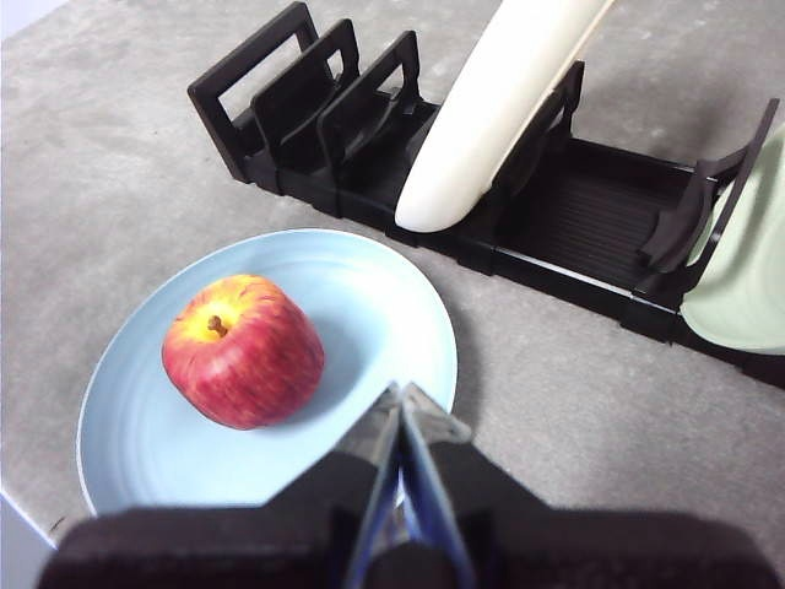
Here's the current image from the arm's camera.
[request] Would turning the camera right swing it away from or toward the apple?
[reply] away from
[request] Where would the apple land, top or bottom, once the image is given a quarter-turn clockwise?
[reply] top
